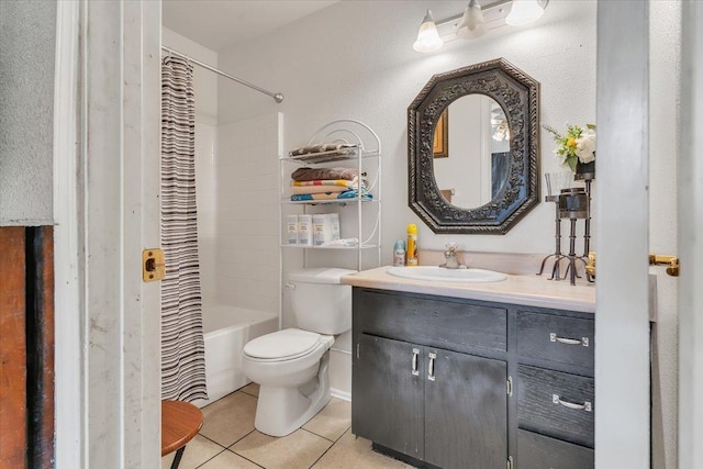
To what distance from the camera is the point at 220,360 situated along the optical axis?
7.11 ft

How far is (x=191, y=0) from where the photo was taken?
2.23 meters

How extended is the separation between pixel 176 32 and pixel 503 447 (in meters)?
3.30

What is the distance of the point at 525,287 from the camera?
1333mm

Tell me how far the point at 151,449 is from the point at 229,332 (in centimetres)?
170

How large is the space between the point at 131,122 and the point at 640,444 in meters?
0.90

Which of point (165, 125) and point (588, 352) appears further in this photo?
point (165, 125)

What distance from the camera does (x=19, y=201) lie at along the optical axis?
0.45m

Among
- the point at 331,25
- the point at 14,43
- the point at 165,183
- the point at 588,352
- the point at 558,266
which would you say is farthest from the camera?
the point at 331,25

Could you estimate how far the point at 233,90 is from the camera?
9.18 ft

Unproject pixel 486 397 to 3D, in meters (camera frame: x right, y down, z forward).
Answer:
(0.52, 0.63, 1.32)

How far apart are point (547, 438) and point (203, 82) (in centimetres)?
319

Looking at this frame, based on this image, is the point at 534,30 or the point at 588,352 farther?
the point at 534,30

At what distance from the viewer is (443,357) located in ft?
4.61

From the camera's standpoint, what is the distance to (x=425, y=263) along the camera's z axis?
1930 millimetres

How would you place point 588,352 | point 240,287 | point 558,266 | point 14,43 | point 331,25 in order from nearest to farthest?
point 14,43
point 588,352
point 558,266
point 331,25
point 240,287

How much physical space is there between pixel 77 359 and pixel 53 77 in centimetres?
40

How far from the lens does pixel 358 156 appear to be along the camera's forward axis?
210cm

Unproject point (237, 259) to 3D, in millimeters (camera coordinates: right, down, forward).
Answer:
(-943, 210, 2807)

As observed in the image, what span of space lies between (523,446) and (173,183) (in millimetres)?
2033

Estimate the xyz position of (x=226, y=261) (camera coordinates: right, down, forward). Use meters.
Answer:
(-1.06, 0.23, 2.88)

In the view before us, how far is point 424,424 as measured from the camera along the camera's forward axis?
1.46m

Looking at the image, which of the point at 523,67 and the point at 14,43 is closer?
the point at 14,43
